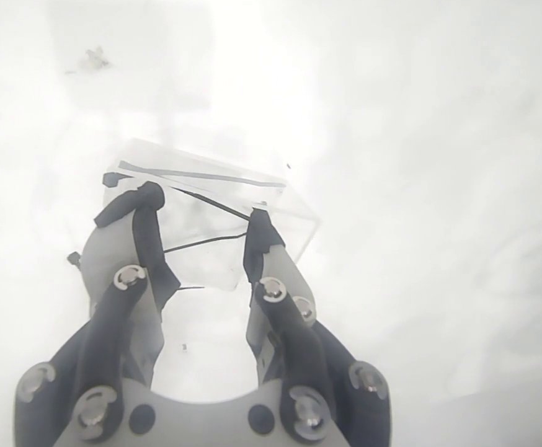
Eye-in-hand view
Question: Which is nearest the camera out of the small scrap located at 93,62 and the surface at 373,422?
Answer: the surface at 373,422

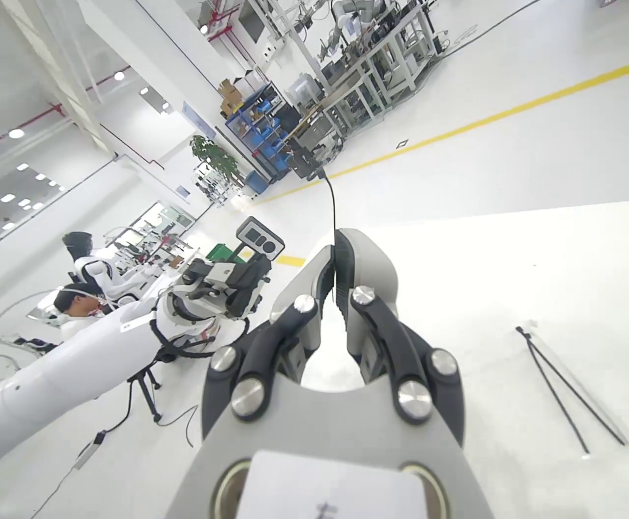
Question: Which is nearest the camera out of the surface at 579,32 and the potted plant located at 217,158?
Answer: the surface at 579,32

